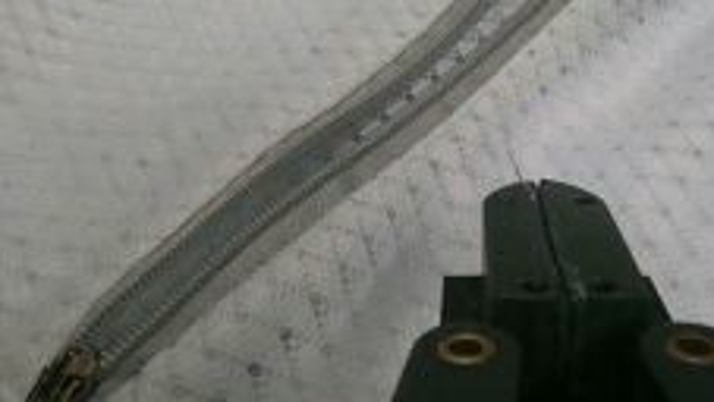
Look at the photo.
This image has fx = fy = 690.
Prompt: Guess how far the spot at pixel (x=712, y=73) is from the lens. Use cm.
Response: 12.8 centimetres

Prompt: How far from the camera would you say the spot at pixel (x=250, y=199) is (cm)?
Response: 10.5 centimetres

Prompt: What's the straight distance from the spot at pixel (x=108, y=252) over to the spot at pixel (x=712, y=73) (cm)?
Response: 11.7 centimetres

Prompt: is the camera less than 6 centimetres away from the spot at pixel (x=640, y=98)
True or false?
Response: False

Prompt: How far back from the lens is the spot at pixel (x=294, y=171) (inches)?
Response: 4.2 inches

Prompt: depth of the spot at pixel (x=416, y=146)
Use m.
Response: 0.108 metres

